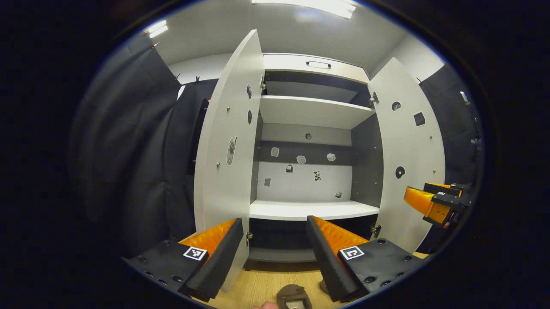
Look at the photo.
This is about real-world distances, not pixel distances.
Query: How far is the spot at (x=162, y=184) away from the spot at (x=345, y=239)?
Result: 46 inches
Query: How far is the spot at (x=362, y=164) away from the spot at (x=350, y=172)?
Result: 5 inches
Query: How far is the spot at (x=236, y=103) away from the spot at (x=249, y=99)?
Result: 4 inches
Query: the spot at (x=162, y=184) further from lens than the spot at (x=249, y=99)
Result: yes
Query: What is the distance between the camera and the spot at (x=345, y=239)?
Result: 3 inches
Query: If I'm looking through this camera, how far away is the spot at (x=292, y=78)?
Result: 24 inches
